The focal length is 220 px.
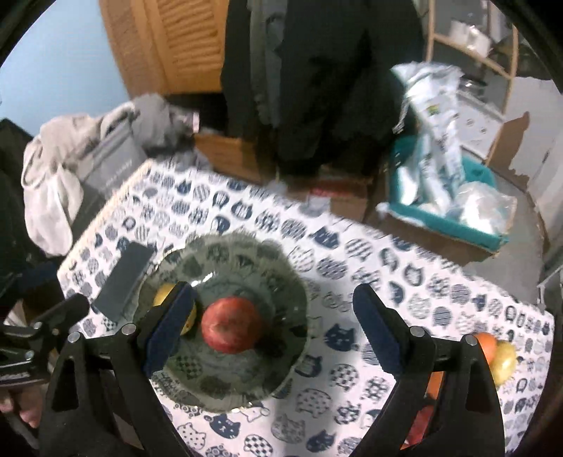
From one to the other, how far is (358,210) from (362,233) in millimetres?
370

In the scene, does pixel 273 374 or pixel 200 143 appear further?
pixel 200 143

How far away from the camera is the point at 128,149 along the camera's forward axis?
1.548 ft

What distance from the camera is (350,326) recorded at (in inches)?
9.28

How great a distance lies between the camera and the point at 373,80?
13.98 inches

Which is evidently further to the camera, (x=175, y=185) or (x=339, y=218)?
(x=175, y=185)

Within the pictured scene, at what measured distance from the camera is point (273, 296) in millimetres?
296

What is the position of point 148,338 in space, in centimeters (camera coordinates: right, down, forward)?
(-4.7, 4.2, 6.5)

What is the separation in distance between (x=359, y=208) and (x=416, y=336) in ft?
2.06

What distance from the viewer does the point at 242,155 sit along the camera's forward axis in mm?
795

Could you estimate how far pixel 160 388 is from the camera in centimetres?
20.7

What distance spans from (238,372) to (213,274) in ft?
0.52

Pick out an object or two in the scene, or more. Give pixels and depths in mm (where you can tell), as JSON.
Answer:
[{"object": "plate", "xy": [225, 387], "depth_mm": 223}, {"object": "apple", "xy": [232, 323], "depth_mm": 221}, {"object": "pear", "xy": [164, 294]}]

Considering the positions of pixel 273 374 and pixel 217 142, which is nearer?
pixel 273 374

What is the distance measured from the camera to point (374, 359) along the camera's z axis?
0.21m

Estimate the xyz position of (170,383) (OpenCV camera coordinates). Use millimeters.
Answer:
(-136, 209, 212)

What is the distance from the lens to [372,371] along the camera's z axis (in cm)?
20.6

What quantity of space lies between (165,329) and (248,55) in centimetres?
54.8
